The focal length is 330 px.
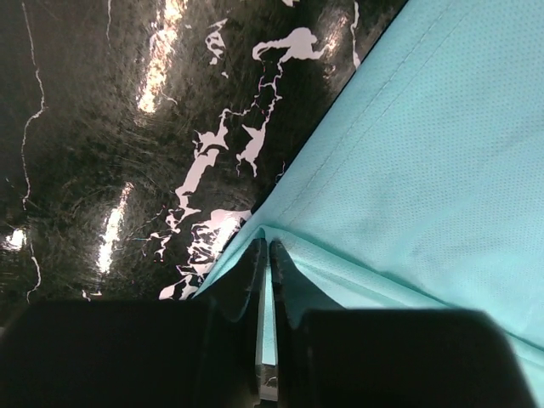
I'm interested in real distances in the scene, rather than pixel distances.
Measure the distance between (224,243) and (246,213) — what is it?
0.02m

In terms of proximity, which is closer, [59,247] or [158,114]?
[158,114]

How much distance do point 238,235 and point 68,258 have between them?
3.51 inches

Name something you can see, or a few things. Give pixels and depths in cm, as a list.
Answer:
- teal cloth [408,170]: 13.2 cm

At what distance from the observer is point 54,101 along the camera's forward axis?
11.5 cm

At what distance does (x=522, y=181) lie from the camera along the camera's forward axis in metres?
0.13

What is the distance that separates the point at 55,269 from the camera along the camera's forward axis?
0.564ft

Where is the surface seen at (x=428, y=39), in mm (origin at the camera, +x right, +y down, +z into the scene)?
(49, -53, 103)

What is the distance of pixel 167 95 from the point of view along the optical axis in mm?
114

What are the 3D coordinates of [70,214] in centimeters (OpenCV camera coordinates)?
(-9.2, 0.3, 14.8)

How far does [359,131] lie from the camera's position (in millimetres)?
122

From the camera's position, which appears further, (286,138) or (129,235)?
(129,235)

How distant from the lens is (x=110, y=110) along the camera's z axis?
0.386 ft

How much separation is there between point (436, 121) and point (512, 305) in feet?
0.45

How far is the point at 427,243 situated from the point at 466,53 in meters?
0.08

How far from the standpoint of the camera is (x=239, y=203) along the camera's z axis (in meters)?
0.14

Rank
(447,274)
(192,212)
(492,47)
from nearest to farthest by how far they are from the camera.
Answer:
1. (492,47)
2. (192,212)
3. (447,274)

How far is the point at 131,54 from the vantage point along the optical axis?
106 millimetres
